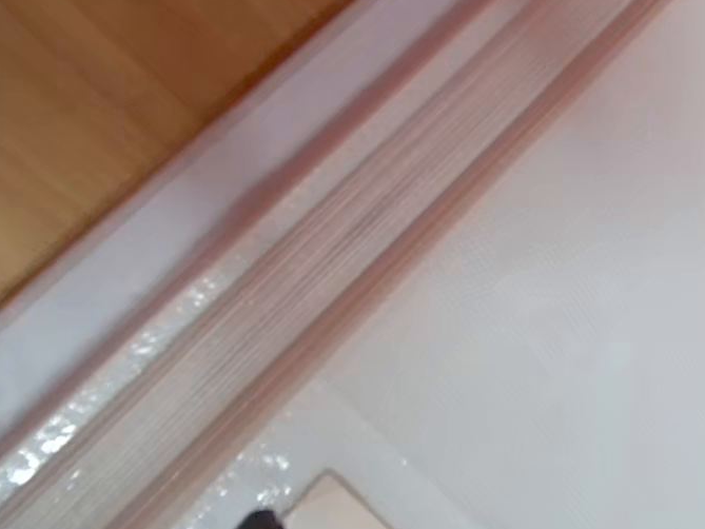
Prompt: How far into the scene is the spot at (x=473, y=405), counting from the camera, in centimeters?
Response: 15.6 centimeters.

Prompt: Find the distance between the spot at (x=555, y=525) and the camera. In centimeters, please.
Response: 16.9 centimeters.

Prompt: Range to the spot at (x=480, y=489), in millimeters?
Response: 160 millimeters.

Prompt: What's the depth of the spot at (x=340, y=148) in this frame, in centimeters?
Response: 13.8 centimeters.

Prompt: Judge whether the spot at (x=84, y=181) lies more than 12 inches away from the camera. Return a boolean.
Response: False

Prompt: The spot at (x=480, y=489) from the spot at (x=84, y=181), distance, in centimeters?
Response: 9.8 centimeters.

